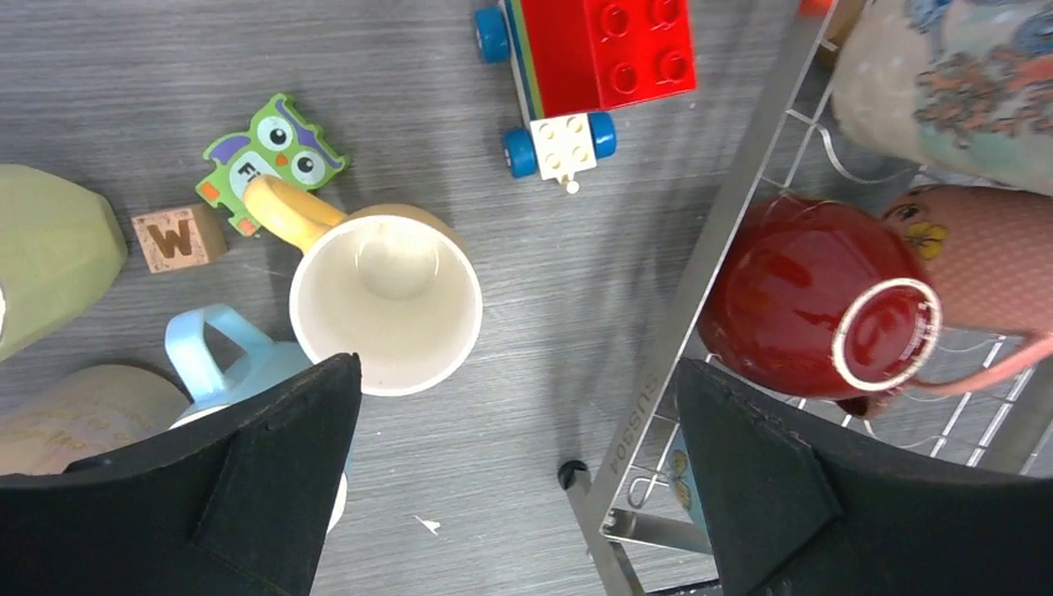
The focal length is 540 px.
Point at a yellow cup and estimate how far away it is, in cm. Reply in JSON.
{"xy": [385, 294], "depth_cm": 32.2}
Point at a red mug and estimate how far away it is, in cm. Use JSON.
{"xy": [821, 319], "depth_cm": 24.3}
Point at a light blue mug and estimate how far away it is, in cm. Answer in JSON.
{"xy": [276, 360], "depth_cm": 27.3}
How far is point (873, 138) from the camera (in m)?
0.283
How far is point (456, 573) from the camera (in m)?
0.399
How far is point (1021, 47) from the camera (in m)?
0.200
